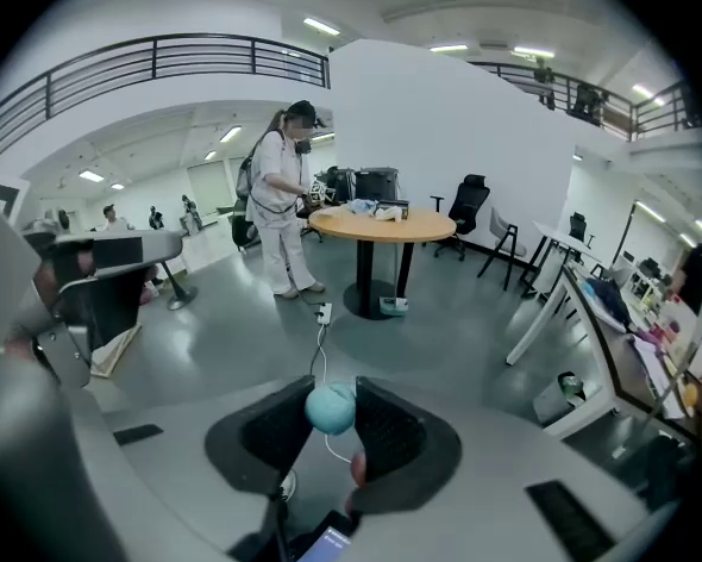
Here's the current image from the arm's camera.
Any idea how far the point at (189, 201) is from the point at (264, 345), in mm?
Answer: roughly 5576 millimetres
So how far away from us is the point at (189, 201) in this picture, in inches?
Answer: Roughly 152 inches.
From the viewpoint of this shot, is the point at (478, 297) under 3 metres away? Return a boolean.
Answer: True
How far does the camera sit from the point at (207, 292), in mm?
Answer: 1748 millimetres from the camera.
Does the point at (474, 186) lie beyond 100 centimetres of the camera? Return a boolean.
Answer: True
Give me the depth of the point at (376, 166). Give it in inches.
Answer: Roughly 107 inches.
